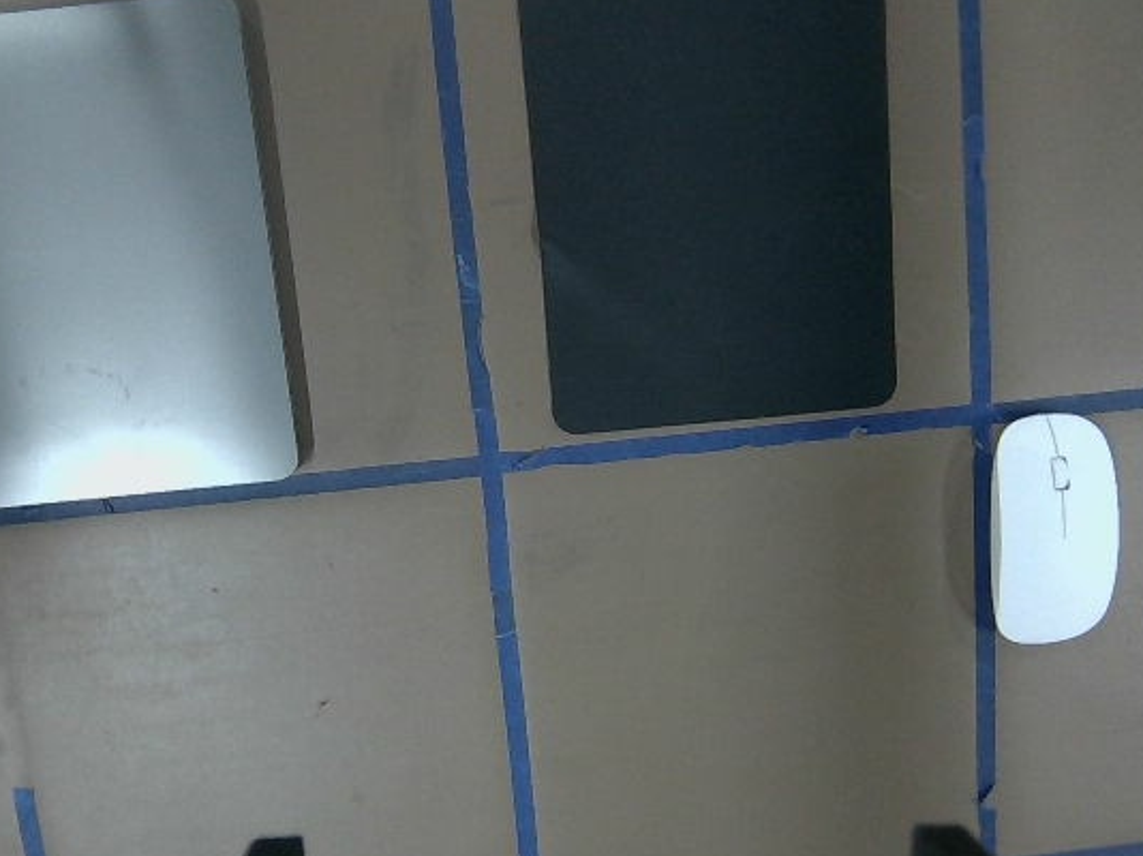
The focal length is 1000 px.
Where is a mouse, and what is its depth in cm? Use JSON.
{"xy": [1054, 484], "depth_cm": 48.0}
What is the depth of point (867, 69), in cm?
44.9
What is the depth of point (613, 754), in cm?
50.5
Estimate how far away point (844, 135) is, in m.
0.454
